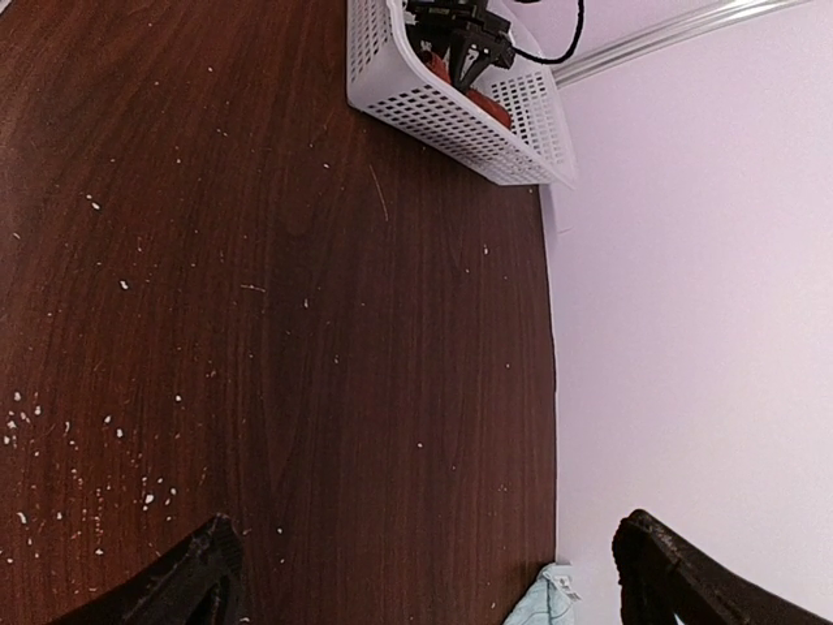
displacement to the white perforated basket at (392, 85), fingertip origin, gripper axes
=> 2.9 centimeters to the left, 12.5 centimeters up and 32.8 centimeters forward, gripper frame.
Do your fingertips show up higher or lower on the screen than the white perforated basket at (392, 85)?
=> The fingertips are lower in the picture.
